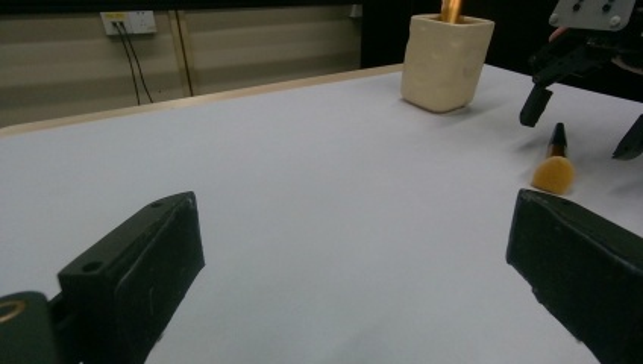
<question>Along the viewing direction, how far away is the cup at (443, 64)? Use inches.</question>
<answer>About 15.5 in.</answer>
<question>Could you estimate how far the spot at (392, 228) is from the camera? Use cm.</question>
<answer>Maybe 24.4 cm.</answer>
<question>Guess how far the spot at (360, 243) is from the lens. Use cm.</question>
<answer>About 23.0 cm.</answer>
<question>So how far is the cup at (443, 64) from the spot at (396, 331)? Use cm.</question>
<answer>About 32.9 cm apart.</answer>
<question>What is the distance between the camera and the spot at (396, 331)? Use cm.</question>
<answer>About 17.5 cm from the camera.</answer>
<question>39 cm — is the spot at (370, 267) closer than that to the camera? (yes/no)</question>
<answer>Yes.</answer>
